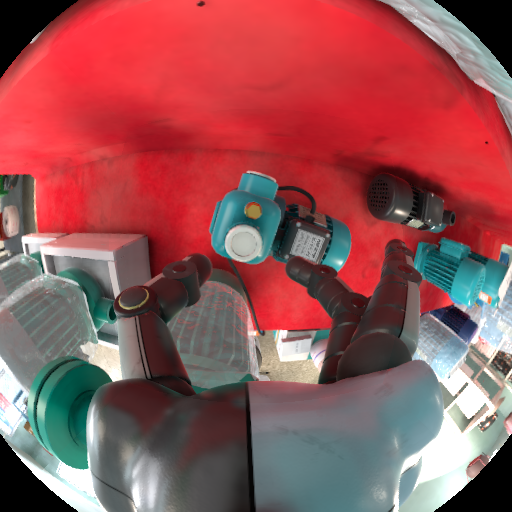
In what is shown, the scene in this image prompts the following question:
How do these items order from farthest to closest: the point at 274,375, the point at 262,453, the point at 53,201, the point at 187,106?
the point at 274,375
the point at 53,201
the point at 187,106
the point at 262,453

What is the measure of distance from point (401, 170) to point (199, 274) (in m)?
0.508

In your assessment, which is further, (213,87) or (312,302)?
(312,302)

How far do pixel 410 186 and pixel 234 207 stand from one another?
0.428m

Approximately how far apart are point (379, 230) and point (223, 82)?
1.726 ft

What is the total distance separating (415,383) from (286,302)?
0.496m

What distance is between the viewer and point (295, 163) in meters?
0.398

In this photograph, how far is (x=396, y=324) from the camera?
1.76 inches

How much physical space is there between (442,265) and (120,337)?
734mm

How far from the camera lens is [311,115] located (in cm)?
20.4

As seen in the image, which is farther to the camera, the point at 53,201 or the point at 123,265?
the point at 53,201

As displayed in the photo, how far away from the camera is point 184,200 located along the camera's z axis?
15.91 inches

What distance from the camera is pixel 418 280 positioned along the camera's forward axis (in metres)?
0.069

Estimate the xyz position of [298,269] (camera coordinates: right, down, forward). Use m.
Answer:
(0.034, 0.011, 0.147)

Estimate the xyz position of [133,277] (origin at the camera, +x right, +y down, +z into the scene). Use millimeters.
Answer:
(-272, 48, 354)

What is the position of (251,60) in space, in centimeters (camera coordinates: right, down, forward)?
(-0.4, -17.9, 10.5)

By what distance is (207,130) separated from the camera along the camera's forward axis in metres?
0.299

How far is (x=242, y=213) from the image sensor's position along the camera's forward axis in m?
0.221

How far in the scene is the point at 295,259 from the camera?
15.4cm

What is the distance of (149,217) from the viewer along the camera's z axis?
16.01 inches

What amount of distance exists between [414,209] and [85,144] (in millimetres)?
801

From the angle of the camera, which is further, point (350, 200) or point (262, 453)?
point (350, 200)

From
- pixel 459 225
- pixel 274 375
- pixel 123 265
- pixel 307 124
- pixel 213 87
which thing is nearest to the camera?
pixel 213 87
